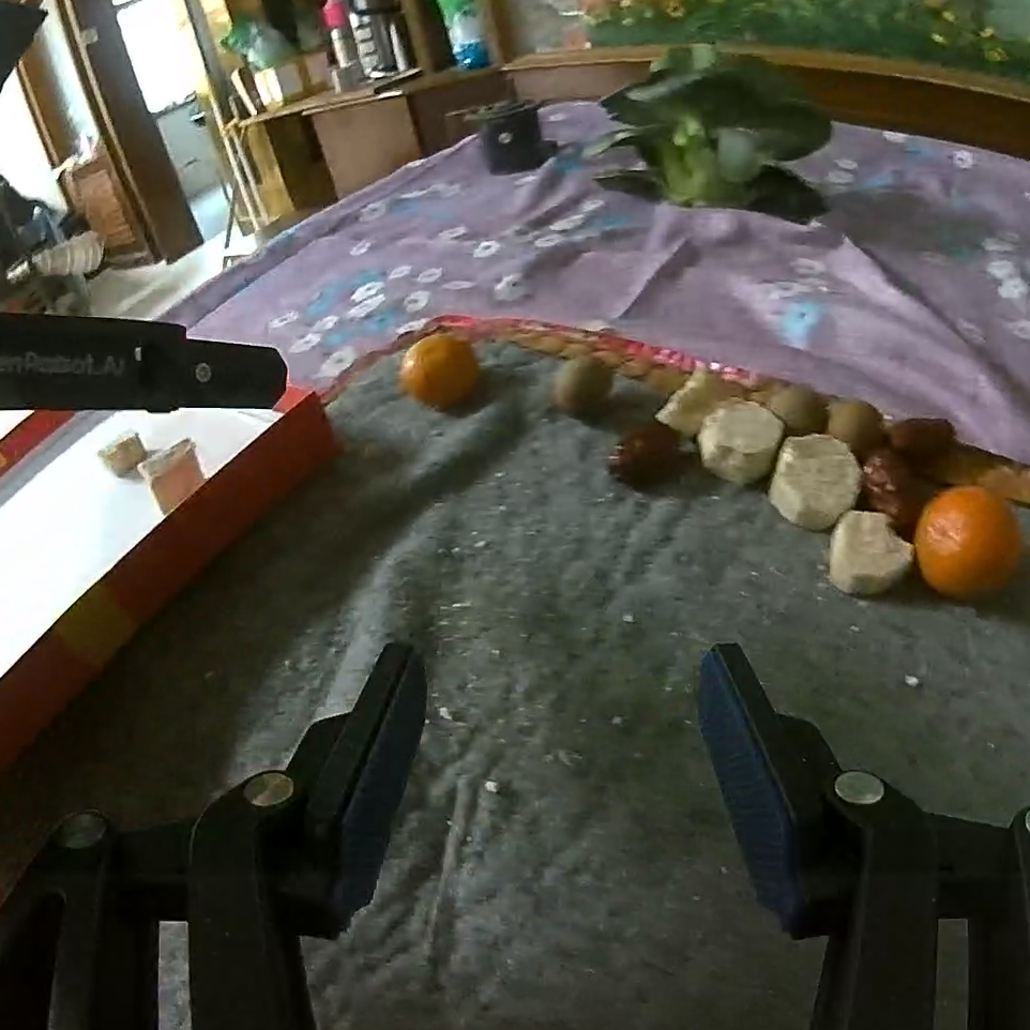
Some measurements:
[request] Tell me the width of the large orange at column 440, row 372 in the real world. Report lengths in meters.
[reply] ~0.036m
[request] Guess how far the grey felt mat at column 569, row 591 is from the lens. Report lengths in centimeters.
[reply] ~21.3cm
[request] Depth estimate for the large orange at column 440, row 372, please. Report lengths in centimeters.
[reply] ~28.2cm
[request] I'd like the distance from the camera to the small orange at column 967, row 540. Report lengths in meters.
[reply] ~0.164m
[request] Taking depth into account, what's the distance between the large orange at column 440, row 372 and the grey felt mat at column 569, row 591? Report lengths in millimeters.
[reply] ~122mm
